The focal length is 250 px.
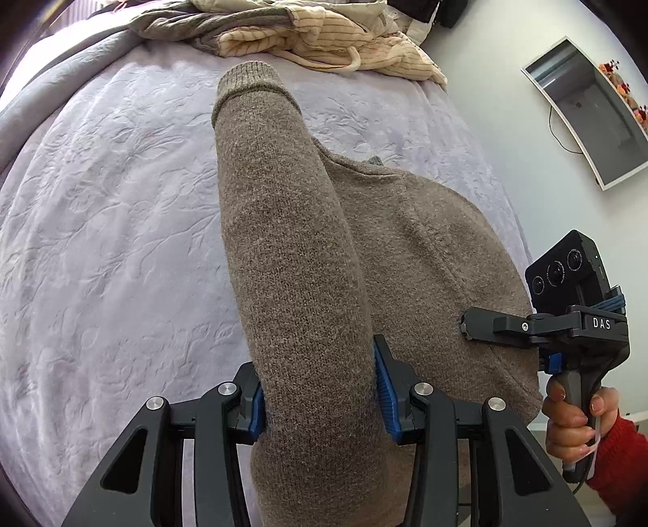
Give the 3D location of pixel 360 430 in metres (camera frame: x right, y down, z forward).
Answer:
(0.013, 0.056, 0.077)

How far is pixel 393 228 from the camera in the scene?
0.570 feet

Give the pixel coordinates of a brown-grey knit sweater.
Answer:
(409, 251)

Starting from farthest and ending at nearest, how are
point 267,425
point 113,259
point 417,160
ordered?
point 417,160
point 113,259
point 267,425

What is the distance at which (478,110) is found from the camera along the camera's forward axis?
789 mm

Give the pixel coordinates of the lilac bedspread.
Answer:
[101,211]

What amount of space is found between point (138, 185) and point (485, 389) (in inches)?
14.25

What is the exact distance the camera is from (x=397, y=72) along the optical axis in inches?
17.68

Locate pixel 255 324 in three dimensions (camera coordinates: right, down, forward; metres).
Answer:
(-0.025, 0.018, 0.087)

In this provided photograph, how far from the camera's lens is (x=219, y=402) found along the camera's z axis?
0.218ft

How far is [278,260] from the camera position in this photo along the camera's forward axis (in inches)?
3.50

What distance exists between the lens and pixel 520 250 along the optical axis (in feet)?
1.481

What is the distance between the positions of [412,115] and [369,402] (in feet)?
1.766

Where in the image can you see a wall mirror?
(587, 109)

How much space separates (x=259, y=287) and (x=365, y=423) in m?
0.063

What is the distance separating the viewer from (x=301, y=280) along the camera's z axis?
0.088 meters

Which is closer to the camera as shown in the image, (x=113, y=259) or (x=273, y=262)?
(x=273, y=262)

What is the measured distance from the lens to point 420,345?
0.140m

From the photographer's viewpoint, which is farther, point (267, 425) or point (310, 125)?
point (310, 125)

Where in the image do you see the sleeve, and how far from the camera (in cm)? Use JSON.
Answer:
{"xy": [275, 194], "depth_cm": 9.4}

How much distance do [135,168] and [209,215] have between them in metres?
0.119
